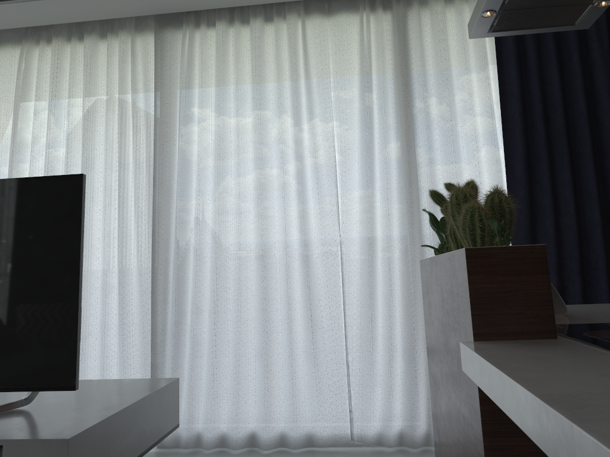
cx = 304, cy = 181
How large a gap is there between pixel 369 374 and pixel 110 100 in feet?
7.40

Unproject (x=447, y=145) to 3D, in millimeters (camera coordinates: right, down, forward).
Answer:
(804, -204, 2977)

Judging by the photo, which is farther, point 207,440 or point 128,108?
point 128,108

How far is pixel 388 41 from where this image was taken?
3185 mm

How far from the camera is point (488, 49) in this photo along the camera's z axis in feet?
10.1

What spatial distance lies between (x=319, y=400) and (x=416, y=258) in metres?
0.92

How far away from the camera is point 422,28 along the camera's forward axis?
316cm

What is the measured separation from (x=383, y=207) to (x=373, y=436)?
48.0 inches

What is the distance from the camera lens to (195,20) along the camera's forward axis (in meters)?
3.35

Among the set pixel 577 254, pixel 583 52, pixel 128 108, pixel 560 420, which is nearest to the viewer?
pixel 560 420

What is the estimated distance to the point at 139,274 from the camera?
10.2 ft

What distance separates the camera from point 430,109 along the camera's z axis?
121 inches

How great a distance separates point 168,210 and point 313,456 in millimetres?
1574

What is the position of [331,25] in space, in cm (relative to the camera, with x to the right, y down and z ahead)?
(16, -96, 323)

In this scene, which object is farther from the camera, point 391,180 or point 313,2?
point 313,2

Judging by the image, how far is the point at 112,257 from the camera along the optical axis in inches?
124

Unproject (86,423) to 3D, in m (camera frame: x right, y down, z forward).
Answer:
(-0.66, 0.73, 1.59)

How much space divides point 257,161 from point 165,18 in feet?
3.74

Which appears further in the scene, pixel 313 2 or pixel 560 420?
pixel 313 2

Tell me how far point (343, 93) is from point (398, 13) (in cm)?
58

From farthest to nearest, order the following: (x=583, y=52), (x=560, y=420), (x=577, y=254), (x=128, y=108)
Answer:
(x=128, y=108) > (x=583, y=52) > (x=577, y=254) > (x=560, y=420)

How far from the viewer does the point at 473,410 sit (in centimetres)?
120

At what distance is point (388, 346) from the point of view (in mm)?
2835
